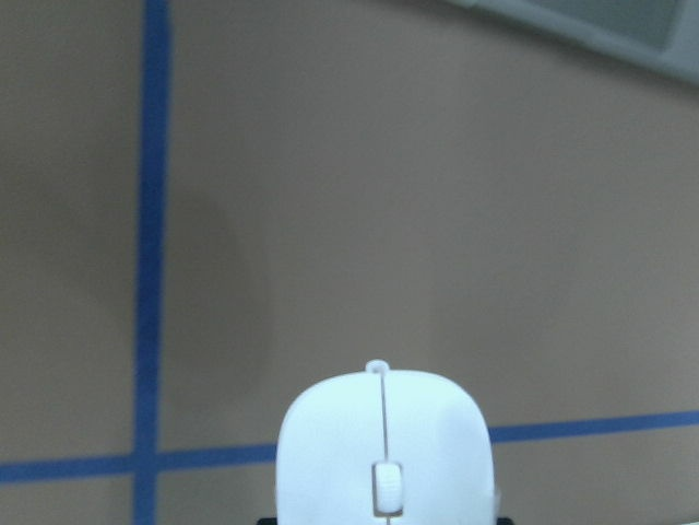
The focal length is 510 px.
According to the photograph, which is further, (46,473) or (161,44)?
(46,473)

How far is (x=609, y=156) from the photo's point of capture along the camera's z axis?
0.260m

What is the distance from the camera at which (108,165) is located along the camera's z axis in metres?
0.194

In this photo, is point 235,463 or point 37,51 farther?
point 235,463

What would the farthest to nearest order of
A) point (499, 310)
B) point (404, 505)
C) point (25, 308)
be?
1. point (499, 310)
2. point (25, 308)
3. point (404, 505)

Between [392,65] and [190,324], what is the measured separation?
140 mm

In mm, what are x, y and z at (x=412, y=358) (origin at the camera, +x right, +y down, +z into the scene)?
(31, 46, 252)

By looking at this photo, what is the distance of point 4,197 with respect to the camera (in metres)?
0.187

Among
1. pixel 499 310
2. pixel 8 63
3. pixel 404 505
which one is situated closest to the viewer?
pixel 404 505

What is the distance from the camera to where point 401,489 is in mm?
126

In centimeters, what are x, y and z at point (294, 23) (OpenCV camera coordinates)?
(-2.2, -9.5, 19.9)

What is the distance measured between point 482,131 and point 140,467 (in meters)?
0.216

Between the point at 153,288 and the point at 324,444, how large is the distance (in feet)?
0.376

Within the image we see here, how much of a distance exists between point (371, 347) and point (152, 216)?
11.5cm

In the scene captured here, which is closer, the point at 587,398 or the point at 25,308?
the point at 25,308

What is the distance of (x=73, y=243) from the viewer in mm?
197

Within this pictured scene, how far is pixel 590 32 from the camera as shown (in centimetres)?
23.4

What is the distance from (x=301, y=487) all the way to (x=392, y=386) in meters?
0.034

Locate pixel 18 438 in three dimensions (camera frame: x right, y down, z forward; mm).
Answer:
(-136, 71, 207)

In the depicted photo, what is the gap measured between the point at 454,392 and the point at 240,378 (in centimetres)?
12.1

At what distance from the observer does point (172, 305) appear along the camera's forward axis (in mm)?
213

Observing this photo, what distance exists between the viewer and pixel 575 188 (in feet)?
0.847

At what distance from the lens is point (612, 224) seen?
27.1 centimetres
